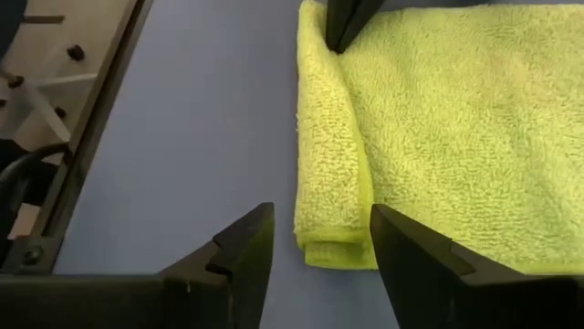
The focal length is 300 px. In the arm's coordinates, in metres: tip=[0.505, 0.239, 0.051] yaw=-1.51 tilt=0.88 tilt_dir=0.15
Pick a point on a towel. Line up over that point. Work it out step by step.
Towel: at (441, 111)
Spot straight below the gripper: (323, 229)
Error right in the image ~ 0.065 m
Error up in the image ~ 0.066 m
Image right, in the arm's axes = (cos(yaw), sin(yaw)) = (cos(-1.51), sin(-1.51)) = (0.061, -0.998)
Image up, in the arm's axes = (-sin(yaw), cos(yaw)) = (0.998, 0.061)
Move = error right * image right + error up * image up = 0.065 * (0.061, -0.998) + 0.066 * (0.998, 0.061) = (0.070, -0.061) m
New position = tip + move = (0.505, 0.239) + (0.070, -0.061) = (0.575, 0.178) m
Distance to move = sqrt(0.070**2 + (-0.061)**2) = 0.093 m
Lined up before the move (within 0.02 m)? 0.093 >= 0.02, so no
